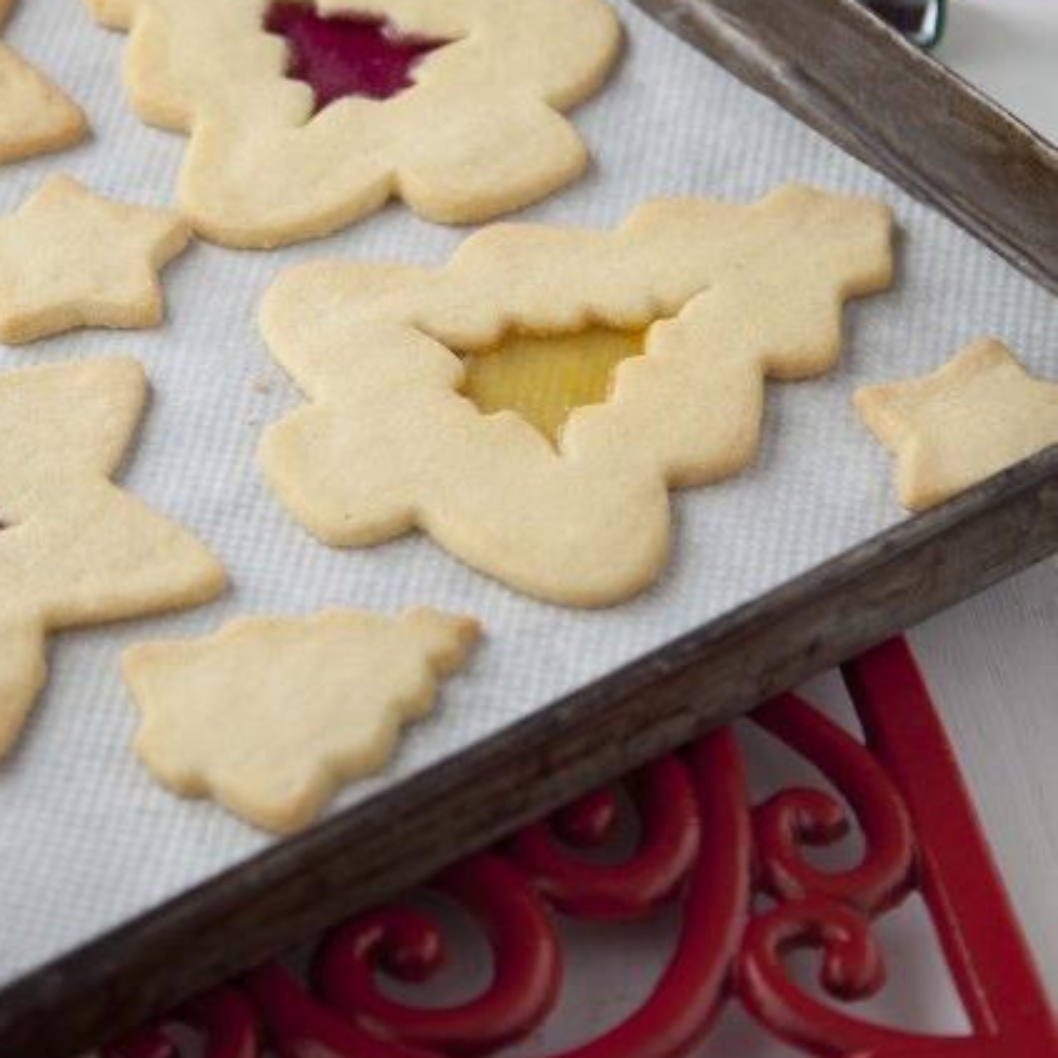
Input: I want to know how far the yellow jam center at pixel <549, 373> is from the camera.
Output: 71.6 cm
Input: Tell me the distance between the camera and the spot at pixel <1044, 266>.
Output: 72.4 cm
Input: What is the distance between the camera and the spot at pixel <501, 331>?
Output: 71.8 cm
